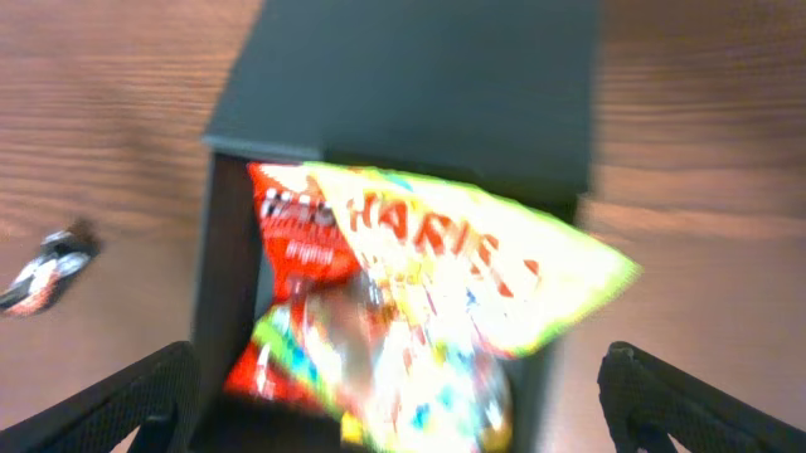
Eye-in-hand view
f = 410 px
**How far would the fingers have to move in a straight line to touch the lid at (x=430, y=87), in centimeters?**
16.6

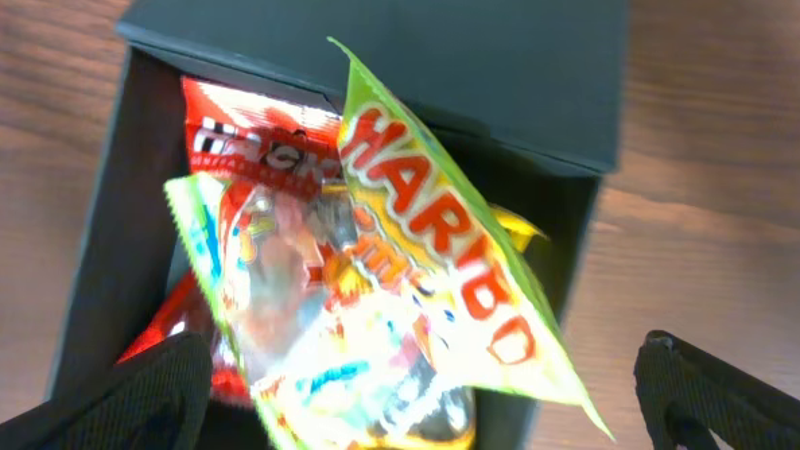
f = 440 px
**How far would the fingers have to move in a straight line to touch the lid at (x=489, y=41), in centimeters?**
13.9

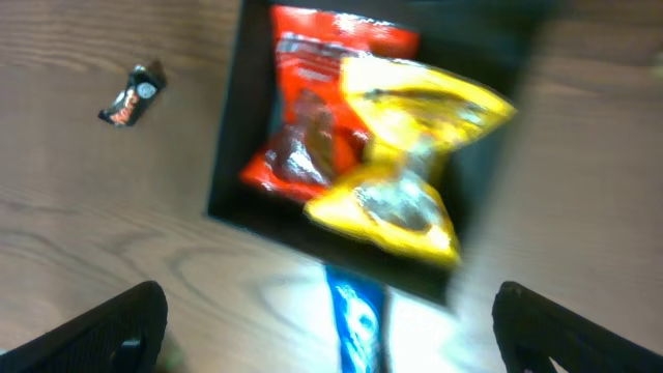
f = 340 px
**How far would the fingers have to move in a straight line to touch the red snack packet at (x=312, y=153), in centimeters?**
18.3

